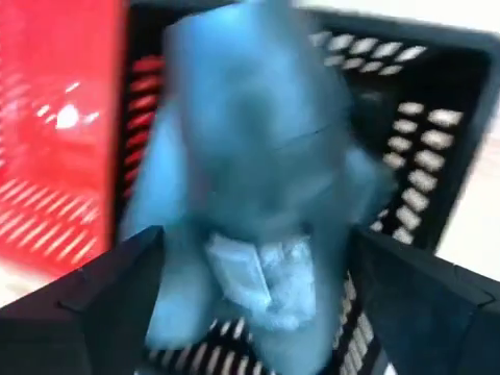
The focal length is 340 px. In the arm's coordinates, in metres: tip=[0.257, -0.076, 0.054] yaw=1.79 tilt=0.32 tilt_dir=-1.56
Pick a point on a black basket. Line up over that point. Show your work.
Black basket: at (423, 71)
Where the gripper would land: (263, 242)
Error right in the image ≈ 0.046 m
Error up in the image ≈ 0.053 m
Image right, in the arm's axes = (cos(yaw), sin(yaw)) = (cos(1.79), sin(1.79)) = (-0.217, 0.976)
Image up, in the arm's axes = (-sin(yaw), cos(yaw)) = (-0.976, -0.217)
Move = error right * image right + error up * image up = 0.046 * (-0.217, 0.976) + 0.053 * (-0.976, -0.217) = (-0.062, 0.033) m
Goal = tip + move = (0.257, -0.076) + (-0.062, 0.033) = (0.195, -0.043) m
Length of the move = sqrt((-0.062)^2 + 0.033^2) = 0.070 m
Lined up already (within 0.02 m)? 0.070 >= 0.02, so no
